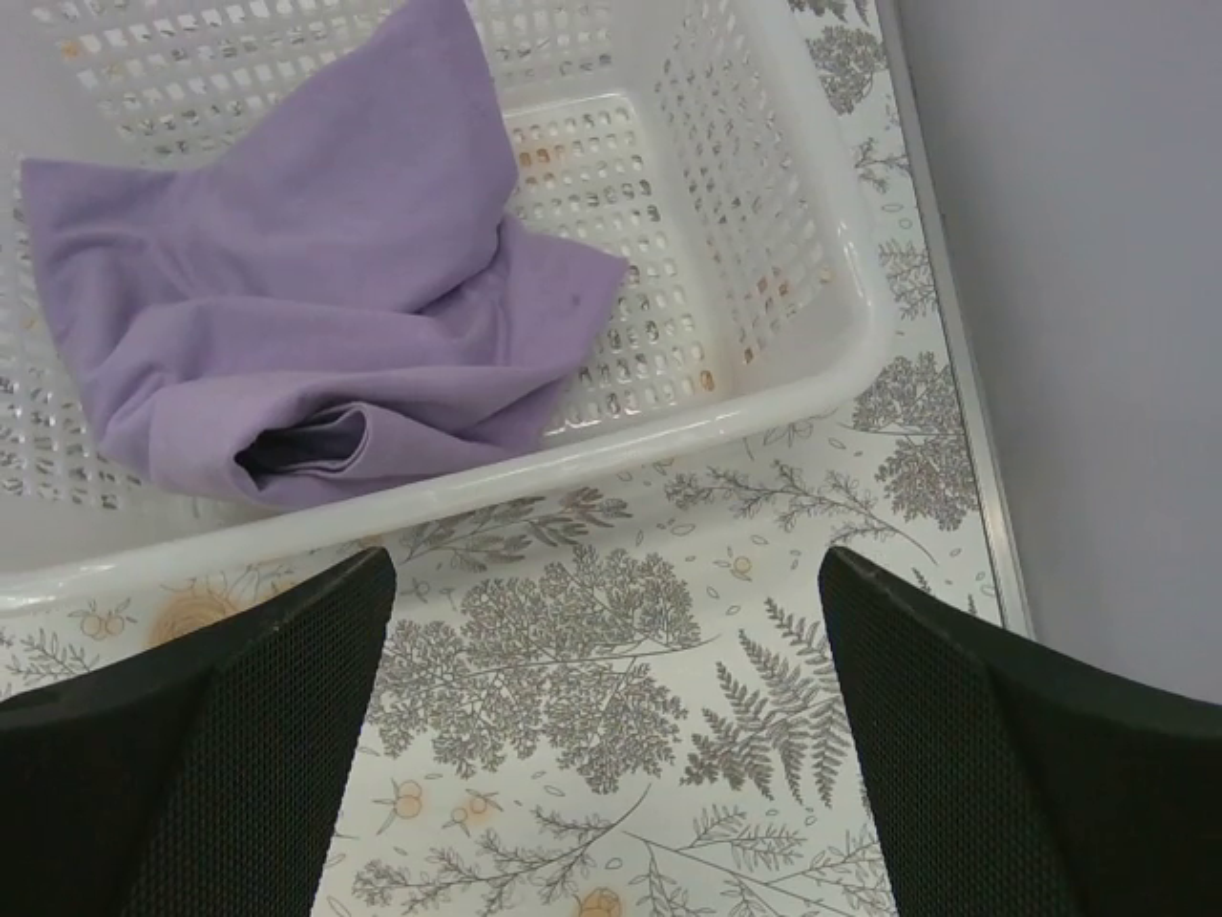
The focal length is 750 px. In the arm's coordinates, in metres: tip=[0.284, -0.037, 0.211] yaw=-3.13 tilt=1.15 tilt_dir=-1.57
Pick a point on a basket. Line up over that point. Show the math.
Basket: pixel (673, 123)
Spot straight below the gripper: (600, 631)
Error right in the image ≈ 0.035 m
Error up in the image ≈ 0.254 m
Image right, in the arm's axes = (cos(yaw), sin(yaw)) = (cos(-3.13), sin(-3.13)) = (-1.000, -0.012)
Image up, in the arm's axes = (-sin(yaw), cos(yaw)) = (0.012, -1.000)
Move = error right * image right + error up * image up = 0.035 * (-1.000, -0.012) + 0.254 * (0.012, -1.000) = (-0.032, -0.254) m
New position = tip + move = (0.284, -0.037) + (-0.032, -0.254) = (0.252, -0.291) m
Distance to move = sqrt((-0.032)^2 + (-0.254)^2) = 0.256 m
Lined up to begin with (within 0.02 m)? 0.256 >= 0.02, so no
